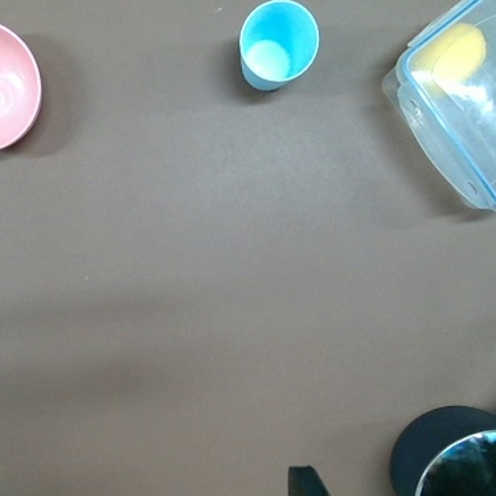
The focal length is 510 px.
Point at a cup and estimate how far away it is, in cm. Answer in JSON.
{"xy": [281, 37], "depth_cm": 55.3}
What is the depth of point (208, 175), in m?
0.587
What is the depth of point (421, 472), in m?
0.565
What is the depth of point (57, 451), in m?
0.643
